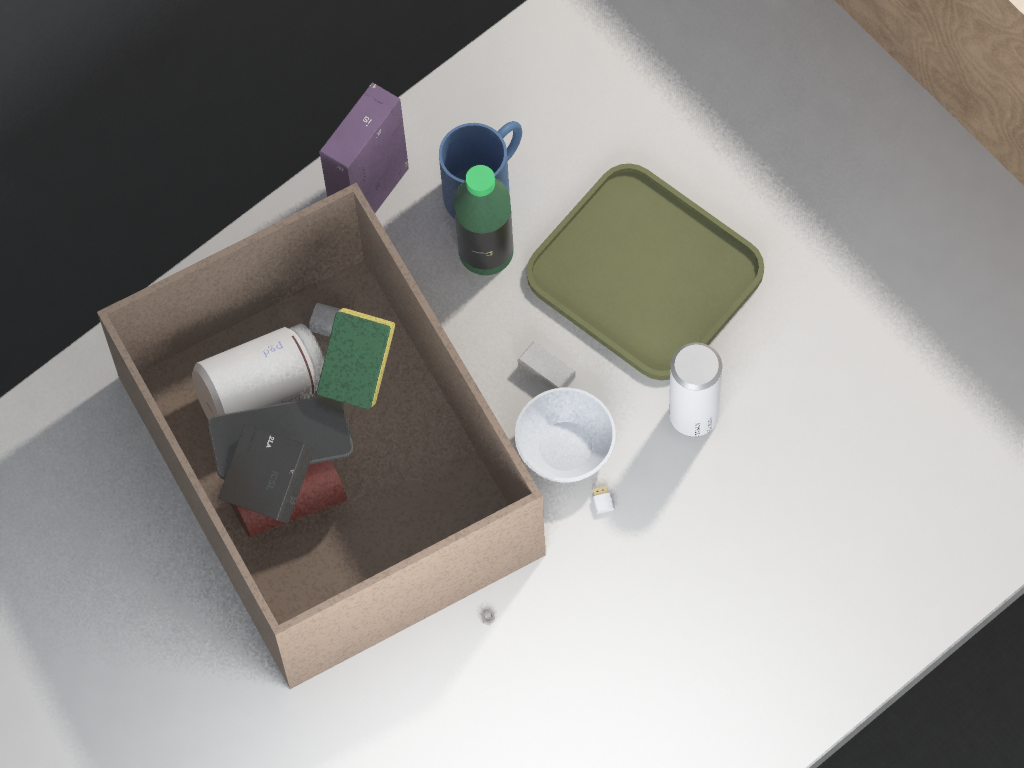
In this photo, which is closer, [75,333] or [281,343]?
[281,343]

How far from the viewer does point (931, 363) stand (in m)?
3.753

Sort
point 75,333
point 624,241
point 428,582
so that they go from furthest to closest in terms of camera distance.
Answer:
1. point 75,333
2. point 624,241
3. point 428,582

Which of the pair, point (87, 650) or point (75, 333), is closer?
point (87, 650)

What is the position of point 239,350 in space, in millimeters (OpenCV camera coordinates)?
(-285, -35, 3692)

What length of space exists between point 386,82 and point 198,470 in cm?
83.7

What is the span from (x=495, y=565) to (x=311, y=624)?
0.228 meters

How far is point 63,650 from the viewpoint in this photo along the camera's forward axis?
3.654 m

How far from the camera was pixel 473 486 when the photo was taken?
3709 millimetres

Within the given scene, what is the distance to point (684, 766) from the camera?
3.586m

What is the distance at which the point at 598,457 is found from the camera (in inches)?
145.95

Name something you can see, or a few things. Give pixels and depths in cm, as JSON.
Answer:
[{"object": "sponge", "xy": [355, 358], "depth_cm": 361.1}, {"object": "bowl", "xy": [565, 434], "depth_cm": 372.8}]

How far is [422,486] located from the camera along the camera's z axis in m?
3.711

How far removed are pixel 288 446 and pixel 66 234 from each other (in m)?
0.645

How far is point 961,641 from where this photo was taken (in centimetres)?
364.1

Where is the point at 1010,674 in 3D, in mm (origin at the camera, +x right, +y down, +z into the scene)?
(627, 365, 4443)

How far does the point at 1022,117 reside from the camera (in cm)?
372.0

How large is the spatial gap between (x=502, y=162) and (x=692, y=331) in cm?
27.2
